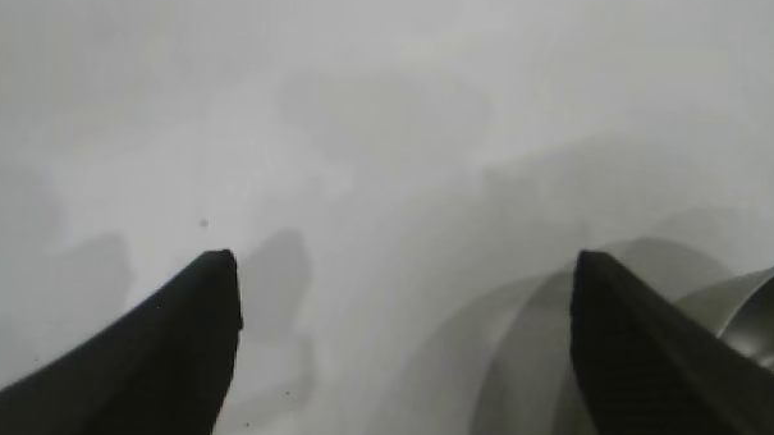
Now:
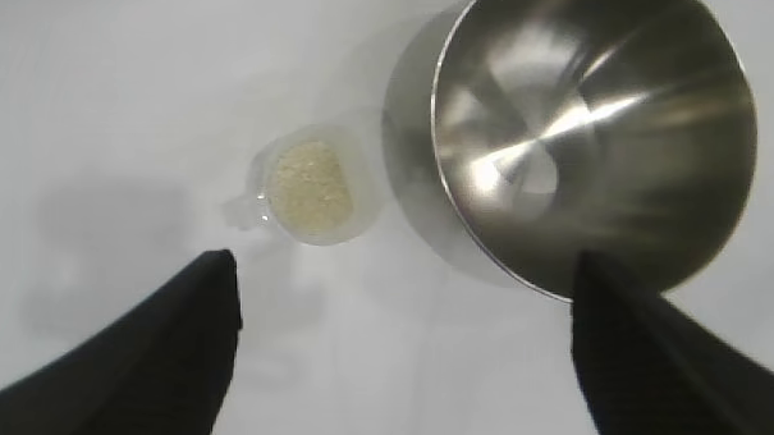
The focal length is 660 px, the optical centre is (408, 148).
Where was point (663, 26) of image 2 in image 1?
out of view
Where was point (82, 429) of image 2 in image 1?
on the gripper
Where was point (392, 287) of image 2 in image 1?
out of view
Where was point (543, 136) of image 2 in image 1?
out of view
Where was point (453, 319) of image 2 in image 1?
out of view
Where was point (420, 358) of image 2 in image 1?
out of view
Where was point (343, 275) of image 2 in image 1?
out of view
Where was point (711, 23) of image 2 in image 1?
out of view
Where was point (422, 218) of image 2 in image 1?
out of view
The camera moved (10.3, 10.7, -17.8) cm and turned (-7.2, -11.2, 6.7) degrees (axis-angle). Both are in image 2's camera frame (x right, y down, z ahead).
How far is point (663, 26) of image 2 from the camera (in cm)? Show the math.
In image 1: out of view, so can't triangulate
Estimated depth ≈ 43.2 cm
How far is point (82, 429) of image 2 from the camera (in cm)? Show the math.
In image 1: it moves with the camera, so can't triangulate
Estimated depth ≈ 6.8 cm
